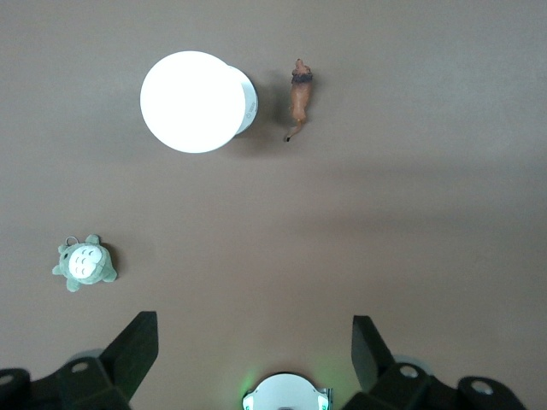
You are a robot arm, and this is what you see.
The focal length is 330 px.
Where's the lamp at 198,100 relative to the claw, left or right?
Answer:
Left.
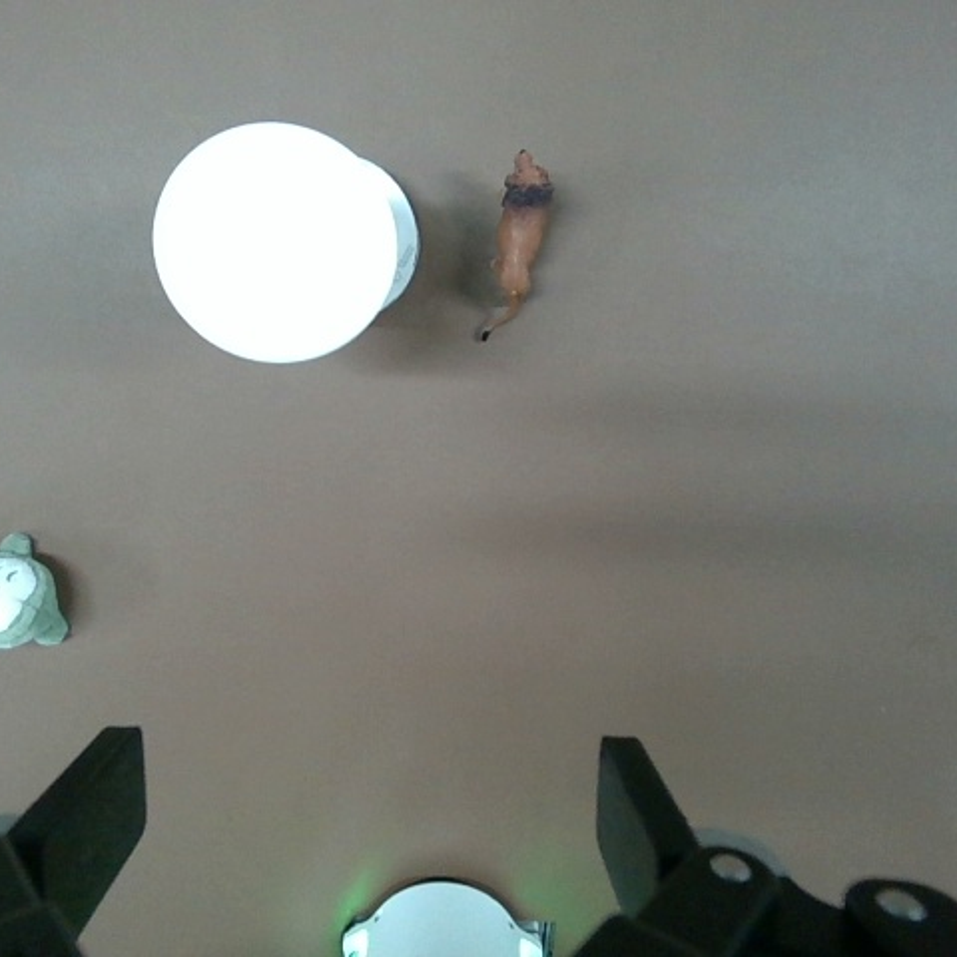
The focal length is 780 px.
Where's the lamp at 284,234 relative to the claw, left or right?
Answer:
Left.
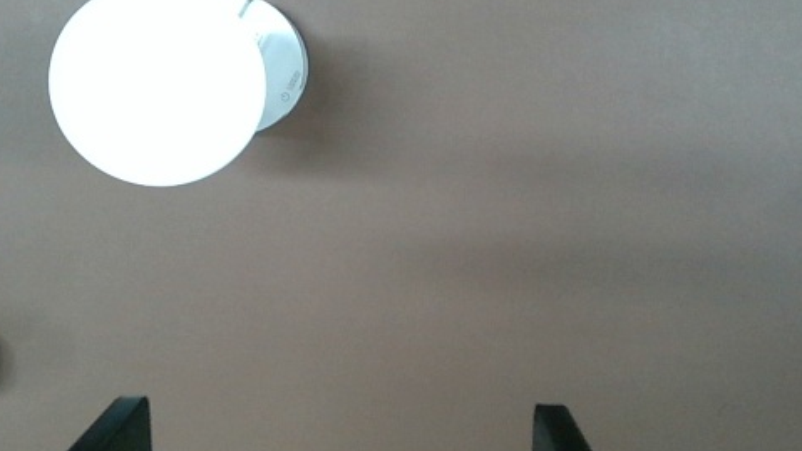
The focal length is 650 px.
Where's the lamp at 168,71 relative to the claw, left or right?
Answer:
Left.
